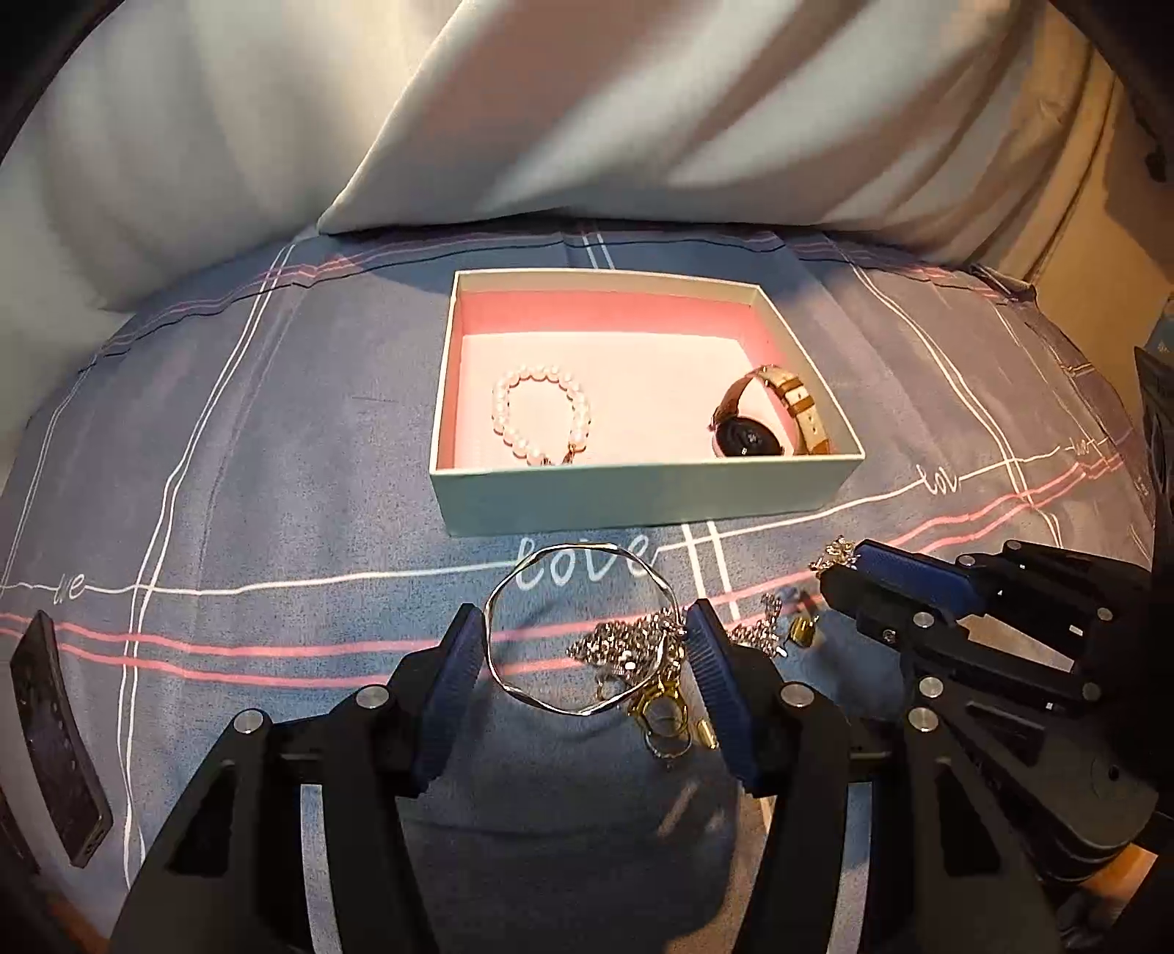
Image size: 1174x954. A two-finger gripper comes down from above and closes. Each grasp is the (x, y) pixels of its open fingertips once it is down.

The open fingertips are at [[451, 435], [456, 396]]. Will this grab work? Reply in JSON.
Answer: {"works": false, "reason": "too_narrow"}

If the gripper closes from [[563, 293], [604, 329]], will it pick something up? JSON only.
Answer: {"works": true}

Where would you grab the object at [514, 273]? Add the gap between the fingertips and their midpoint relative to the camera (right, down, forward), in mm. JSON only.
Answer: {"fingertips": [[428, 419], [479, 411]], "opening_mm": 26, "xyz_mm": [-65, -38, 212]}

